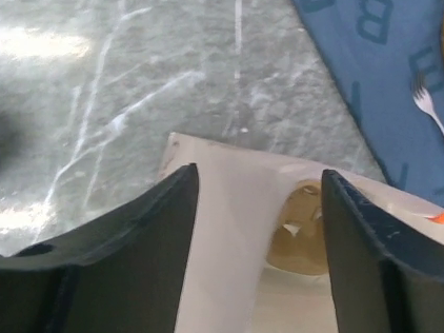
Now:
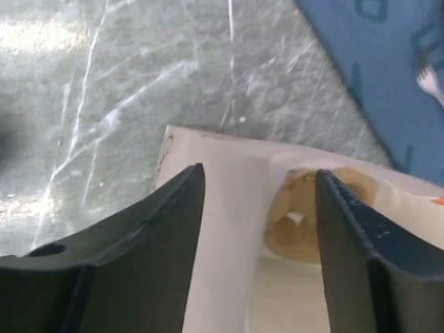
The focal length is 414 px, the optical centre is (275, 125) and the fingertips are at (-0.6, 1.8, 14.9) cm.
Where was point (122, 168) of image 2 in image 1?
[125, 171]
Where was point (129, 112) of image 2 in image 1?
[136, 117]
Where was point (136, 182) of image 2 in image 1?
[138, 186]
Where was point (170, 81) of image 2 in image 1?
[177, 89]
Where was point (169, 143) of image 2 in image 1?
[174, 150]
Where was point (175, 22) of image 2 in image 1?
[184, 33]
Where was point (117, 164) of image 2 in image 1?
[121, 168]
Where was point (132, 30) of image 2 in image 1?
[143, 38]
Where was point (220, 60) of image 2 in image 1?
[226, 71]
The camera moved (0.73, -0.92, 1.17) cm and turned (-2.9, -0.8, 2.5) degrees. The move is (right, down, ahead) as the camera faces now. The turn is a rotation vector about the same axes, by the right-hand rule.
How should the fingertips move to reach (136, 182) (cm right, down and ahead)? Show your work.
Match in image 1: (138, 186)
Lens distortion: small
With the camera's turn undone = (138, 186) rotated by (2.9, 0.8, -2.5) degrees = (148, 170)
Parallax in x = 148 − 136 = 12 px
Pixels from centre = 148 − 275 = -127 px
Depth = (focal length × move right − pixels from centre × move ahead) ÷ parallax = (414 × 0.73 − (-127) × 1.17) ÷ 12 = (302.22 − (-148.59)) ÷ 12 = 450.81 ÷ 12 = 37.6 cm
Right of the camera = (x − centre x) × depth ÷ focal length = (136 − 275) × 37.6 ÷ 414 = -12.6 cm
Down from the camera = (y − centre y) × depth ÷ focal length = (182 − 125) × 37.6 ÷ 414 = 5.2 cm
Offset = (right, down, depth) − fingertips = (-12.6, 5.2, 37.6) − (-0.6, 1.8, 14.9) = (-12.0, 3.4, 22.7) cm
If I closed now, would that point be between the fingertips? no
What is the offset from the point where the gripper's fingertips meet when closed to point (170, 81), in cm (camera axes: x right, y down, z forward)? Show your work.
Match in image 1: (177, 89)
Lens distortion: small
With the camera's turn undone = (177, 89) rotated by (2.9, 0.8, -2.5) degrees = (181, 72)
Parallax in x = 181 − 170 = 11 px
Pixels from centre = 181 − 275 = -94 px
Depth = (focal length × move right − pixels from centre × move ahead) ÷ parallax = (414 × 0.73 − (-94) × 1.17) ÷ 11 = (302.22 − (-109.98)) ÷ 11 = 412.2 ÷ 11 = 37.5 cm
Right of the camera = (x − centre x) × depth ÷ focal length = (170 − 275) × 37.5 ÷ 414 = -9.5 cm
Down from the camera = (y − centre y) × depth ÷ focal length = (81 − 125) × 37.5 ÷ 414 = -4.0 cm
Offset = (right, down, depth) − fingertips = (-9.5, -4.0, 37.5) − (-0.6, 1.8, 14.9) = (-8.9, -5.8, 22.6) cm
If I closed now, would that point be between the fingertips? no
